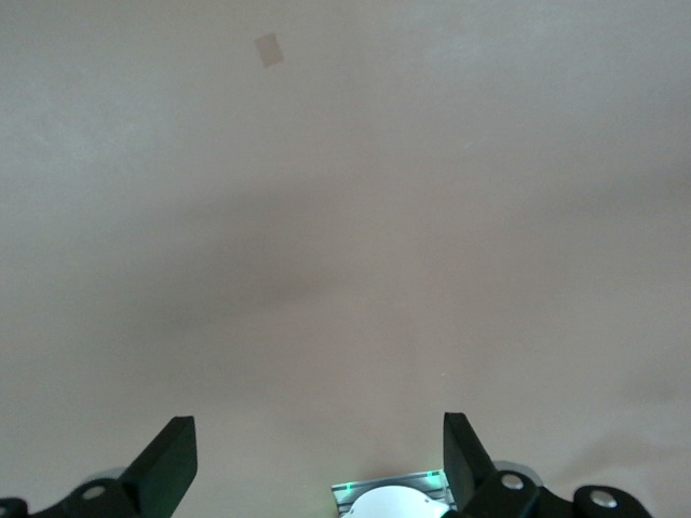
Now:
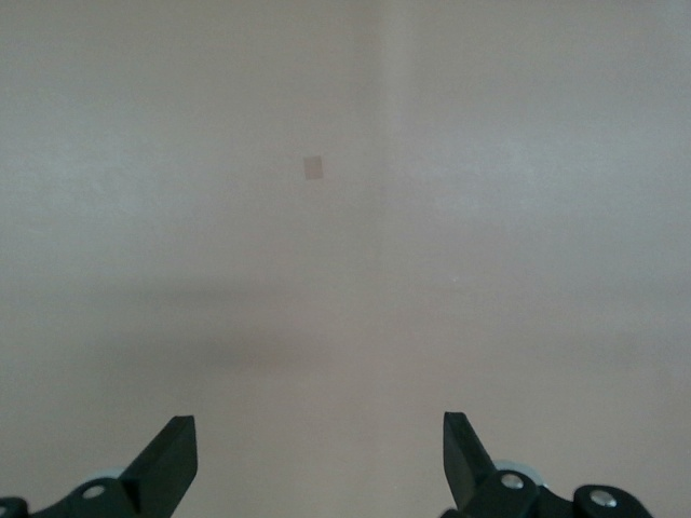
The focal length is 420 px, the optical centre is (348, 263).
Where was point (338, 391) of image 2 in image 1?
[363, 295]
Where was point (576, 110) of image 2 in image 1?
out of view
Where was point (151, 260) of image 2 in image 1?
[129, 206]
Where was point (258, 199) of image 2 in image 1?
[218, 106]
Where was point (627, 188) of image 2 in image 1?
out of view
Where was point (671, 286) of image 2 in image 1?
out of view
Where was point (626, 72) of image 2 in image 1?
out of view
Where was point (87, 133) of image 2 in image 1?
out of view
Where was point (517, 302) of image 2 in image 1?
[546, 155]
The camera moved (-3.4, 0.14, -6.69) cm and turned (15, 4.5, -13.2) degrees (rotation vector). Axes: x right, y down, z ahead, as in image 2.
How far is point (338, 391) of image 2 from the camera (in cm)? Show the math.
Same point in image 1: (363, 295)
Lens distortion: small
Without the rotation = (363, 295) rotated by (-15, -4.5, 13.2) degrees = (309, 409)
Disparity in x = 309 − 338 = -29 px
Pixels from centre = 309 − 348 = -39 px
Depth = (focal length × move right − pixels from centre × move ahead) ÷ disparity = (420 × (-3.4) − (-39) × (-6.69)) ÷ (-29) = (-1428 − 260.91) ÷ (-29) = -1688.91 ÷ (-29) = 58.2 cm
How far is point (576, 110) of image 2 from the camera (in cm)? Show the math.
Same point in image 1: out of view, so can't triangulate
Depth by eye ≈ 54.5 cm
